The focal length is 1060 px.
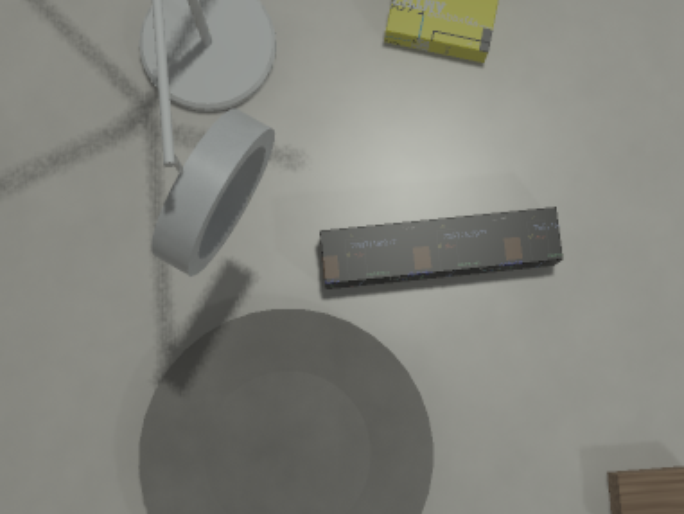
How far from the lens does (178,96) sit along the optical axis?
0.874 metres

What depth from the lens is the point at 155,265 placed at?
0.867 m

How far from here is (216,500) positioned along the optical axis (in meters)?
0.836

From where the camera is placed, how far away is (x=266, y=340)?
0.847m

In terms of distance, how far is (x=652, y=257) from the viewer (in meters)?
0.870

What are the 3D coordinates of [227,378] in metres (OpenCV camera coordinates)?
(-0.091, 0.096, 0.846)

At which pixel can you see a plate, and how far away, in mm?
(286, 457), 841 mm

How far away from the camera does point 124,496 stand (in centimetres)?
84.0

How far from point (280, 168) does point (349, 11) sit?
0.477 ft

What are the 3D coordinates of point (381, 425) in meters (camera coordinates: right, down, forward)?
(0.031, 0.133, 0.841)

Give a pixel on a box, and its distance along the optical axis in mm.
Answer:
(440,248), 834 mm

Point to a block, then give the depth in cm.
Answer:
[654,500], 80.8 cm

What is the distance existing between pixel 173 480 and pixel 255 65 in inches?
13.36

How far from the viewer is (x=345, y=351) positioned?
84.5 cm

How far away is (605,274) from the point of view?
868 mm
